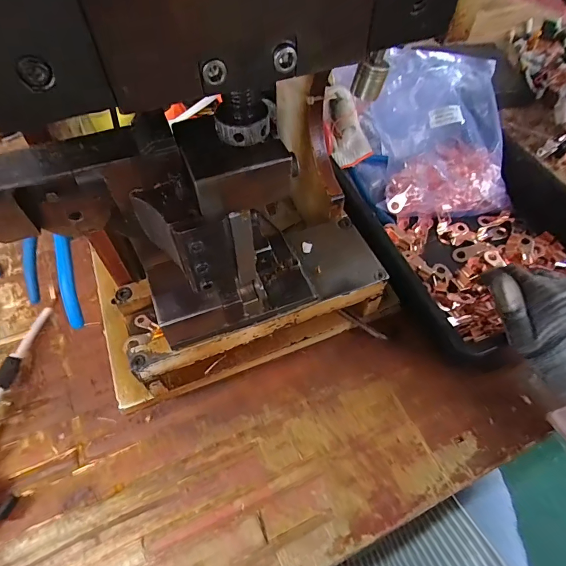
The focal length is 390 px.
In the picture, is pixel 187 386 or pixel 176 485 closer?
pixel 176 485

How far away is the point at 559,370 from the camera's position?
1.063ft

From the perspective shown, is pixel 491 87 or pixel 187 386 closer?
pixel 187 386

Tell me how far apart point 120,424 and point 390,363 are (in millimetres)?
277

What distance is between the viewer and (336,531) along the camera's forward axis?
0.33 meters

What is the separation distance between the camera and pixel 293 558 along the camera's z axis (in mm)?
315

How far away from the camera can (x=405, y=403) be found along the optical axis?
0.39 m

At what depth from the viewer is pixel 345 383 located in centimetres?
39.9

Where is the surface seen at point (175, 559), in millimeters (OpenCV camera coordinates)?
(-87, 223, 314)

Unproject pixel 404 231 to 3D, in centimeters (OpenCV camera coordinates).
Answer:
(15.4, -6.5, 49.2)

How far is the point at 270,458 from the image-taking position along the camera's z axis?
1.177ft

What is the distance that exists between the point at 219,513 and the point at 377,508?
0.443 ft

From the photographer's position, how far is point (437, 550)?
472 mm

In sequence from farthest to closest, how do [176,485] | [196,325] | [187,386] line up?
[187,386] → [176,485] → [196,325]

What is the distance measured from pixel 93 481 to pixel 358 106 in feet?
1.79

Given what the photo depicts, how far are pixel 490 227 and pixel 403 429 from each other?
29.3cm

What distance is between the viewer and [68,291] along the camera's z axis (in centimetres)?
32.7

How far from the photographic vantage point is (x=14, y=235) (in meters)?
0.22

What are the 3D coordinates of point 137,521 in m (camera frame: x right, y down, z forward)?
(-0.124, 0.203, 0.331)

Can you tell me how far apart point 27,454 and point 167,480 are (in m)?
0.13

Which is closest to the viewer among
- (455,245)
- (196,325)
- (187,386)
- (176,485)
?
(196,325)

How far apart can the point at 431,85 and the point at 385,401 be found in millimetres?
436

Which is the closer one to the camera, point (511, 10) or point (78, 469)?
point (78, 469)
